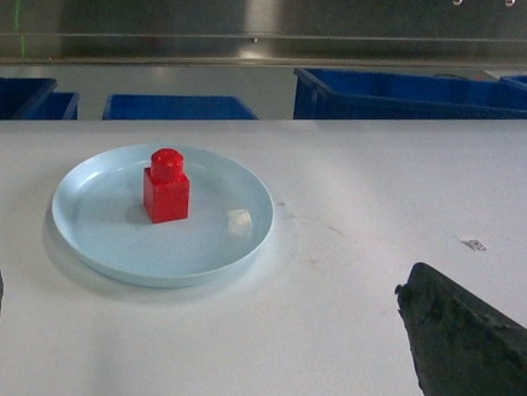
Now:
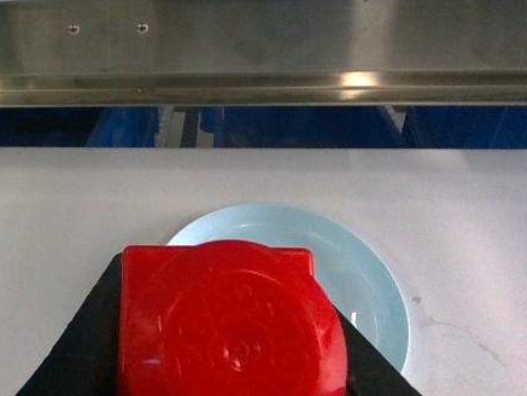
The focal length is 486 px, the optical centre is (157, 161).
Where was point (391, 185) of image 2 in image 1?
[261, 140]
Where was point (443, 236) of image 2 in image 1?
[301, 167]
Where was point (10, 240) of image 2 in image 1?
out of view
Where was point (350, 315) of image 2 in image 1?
[229, 214]
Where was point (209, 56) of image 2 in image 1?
[109, 19]
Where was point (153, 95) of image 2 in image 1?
[63, 58]
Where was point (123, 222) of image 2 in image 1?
[35, 166]
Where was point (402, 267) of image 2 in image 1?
[270, 186]
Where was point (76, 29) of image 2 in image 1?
out of view
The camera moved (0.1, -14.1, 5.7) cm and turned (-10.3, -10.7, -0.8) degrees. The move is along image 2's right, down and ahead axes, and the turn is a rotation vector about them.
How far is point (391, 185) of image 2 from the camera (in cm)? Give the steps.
In image 1: (261, 140)
Lens distortion: small
Corrected for the turn = (261, 140) rotated by (10.3, 10.7, 0.8) degrees = (366, 49)
Disparity in y = 49 - 185 = -136 px
Pixels from centre = 49 - 161 = -112 px
Depth = (focal length * move down - pixels from centre * move ahead) / disparity = (486 * (-14.1) - (-112) * 5.7) / (-136) = (-6852.6 - (-638.4)) / (-136) = -6214.2 / (-136) = 45.7 cm
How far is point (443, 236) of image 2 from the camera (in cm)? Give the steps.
In image 1: (301, 167)
Lens distortion: small
Corrected for the turn = (301, 167) rotated by (10.3, 10.7, 0.8) degrees = (411, 78)
Disparity in y = 78 - 236 = -158 px
Pixels from centre = 78 - 161 = -83 px
Depth = (focal length * move down - pixels from centre * move ahead) / disparity = (486 * (-14.1) - (-83) * 5.7) / (-158) = (-6852.6 - (-473.1)) / (-158) = -6379.5 / (-158) = 40.4 cm
